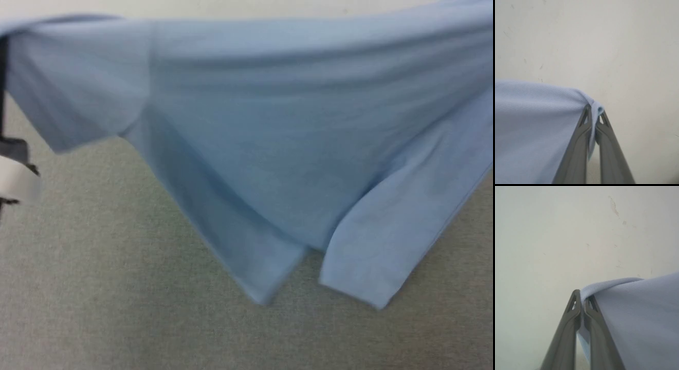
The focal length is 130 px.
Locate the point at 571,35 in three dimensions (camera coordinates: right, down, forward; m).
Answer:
(-0.055, -0.198, 0.442)

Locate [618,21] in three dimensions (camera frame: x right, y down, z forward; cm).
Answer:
(10.5, -23.9, 41.3)

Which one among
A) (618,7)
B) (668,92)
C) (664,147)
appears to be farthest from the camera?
(664,147)

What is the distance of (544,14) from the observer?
0.425 m

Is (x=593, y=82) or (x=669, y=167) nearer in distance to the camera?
(x=593, y=82)

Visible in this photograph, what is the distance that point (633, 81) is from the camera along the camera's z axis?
48.0cm

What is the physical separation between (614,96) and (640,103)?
0.113 m

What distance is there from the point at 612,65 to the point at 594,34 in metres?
0.128

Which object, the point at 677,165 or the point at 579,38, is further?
the point at 677,165

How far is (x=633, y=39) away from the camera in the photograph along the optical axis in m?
0.430

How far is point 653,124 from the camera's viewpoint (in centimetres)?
54.5

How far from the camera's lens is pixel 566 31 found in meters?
0.439

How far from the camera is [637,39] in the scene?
428 millimetres

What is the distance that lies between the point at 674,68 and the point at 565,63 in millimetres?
412

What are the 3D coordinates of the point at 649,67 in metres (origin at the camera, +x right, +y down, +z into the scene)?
(0.232, -0.091, 0.457)

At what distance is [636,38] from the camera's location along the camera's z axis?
428 millimetres

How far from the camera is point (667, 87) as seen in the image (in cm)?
47.9

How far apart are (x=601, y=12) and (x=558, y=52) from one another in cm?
20.1

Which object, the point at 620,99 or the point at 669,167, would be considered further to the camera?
the point at 669,167

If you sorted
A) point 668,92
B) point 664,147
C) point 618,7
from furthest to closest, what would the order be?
1. point 664,147
2. point 668,92
3. point 618,7

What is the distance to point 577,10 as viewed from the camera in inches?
16.27

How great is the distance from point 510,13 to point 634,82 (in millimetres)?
507

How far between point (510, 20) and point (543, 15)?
117 millimetres
